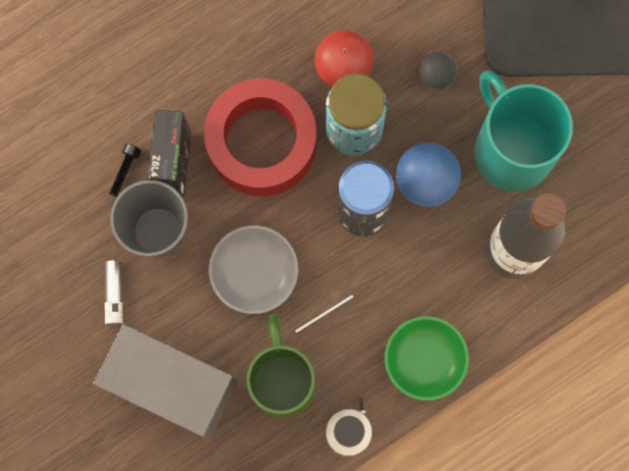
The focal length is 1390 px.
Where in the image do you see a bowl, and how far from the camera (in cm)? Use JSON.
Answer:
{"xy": [427, 358], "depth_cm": 143.8}

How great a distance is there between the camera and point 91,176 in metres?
1.478

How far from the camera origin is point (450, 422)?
2.073 meters

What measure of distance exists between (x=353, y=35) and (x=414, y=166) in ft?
0.511

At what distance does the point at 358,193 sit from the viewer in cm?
133.5

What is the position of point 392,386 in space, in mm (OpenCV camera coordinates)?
(81, 156, 1437)

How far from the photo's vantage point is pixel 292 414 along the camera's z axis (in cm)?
139.4

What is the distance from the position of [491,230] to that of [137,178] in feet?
1.245

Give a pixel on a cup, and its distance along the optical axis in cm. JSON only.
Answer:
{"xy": [149, 219], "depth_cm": 146.5}

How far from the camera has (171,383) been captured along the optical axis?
1357mm

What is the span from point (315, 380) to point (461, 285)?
0.182 m

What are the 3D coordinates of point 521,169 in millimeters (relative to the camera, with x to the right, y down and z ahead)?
(204, -65, 1369)

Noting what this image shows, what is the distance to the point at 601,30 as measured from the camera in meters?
1.490

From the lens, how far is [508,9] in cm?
149.5

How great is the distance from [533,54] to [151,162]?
42.5 centimetres

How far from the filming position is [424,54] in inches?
58.96
